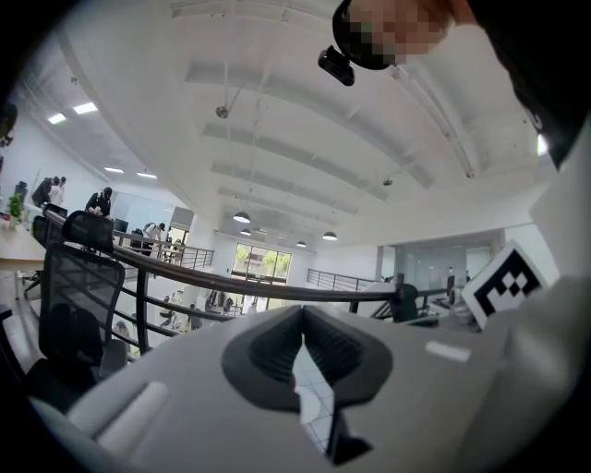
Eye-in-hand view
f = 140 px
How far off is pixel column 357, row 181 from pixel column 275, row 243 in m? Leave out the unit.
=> 4.46
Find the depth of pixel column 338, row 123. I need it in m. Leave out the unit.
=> 1.90
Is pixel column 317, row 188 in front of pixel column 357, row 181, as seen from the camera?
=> no
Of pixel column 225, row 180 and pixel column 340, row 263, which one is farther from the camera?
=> pixel column 340, row 263
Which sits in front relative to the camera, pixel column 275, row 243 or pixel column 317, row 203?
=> pixel column 317, row 203
